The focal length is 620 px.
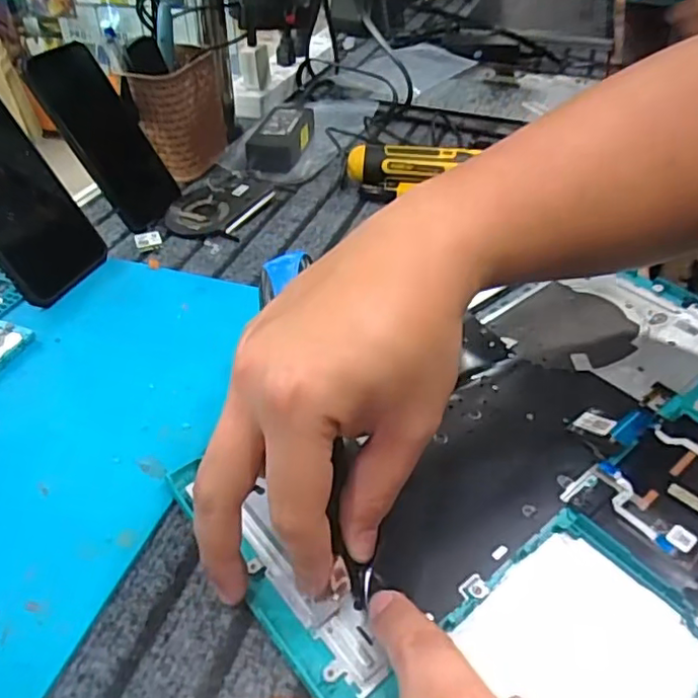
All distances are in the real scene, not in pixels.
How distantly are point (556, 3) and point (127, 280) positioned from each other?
1011 millimetres

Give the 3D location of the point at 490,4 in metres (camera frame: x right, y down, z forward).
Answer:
(0.261, -0.637, 1.095)

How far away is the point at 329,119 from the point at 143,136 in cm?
25.0

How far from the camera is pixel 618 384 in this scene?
38.4 cm

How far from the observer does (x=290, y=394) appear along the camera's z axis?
0.229 meters

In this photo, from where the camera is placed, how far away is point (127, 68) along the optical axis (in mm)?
530

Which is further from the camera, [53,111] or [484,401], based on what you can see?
[53,111]

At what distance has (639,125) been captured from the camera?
0.944 feet

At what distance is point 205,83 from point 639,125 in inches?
16.75

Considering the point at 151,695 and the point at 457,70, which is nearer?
the point at 151,695

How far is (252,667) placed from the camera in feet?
0.874

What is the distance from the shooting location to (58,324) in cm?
41.8

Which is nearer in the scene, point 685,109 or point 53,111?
point 685,109

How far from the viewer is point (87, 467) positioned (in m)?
0.332

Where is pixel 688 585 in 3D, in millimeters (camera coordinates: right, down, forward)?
(148, 102, 293)

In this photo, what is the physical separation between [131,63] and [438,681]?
0.535 meters

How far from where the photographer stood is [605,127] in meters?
0.285

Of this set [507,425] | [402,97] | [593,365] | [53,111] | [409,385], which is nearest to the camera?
[409,385]

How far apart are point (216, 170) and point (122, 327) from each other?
238mm

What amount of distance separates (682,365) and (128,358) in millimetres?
353

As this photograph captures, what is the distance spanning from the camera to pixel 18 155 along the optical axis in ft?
1.425

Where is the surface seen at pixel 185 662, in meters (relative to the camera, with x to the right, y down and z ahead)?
(-0.068, 0.128, 0.267)

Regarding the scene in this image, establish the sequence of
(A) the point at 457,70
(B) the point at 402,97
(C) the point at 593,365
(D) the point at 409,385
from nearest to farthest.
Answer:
(D) the point at 409,385 → (C) the point at 593,365 → (B) the point at 402,97 → (A) the point at 457,70
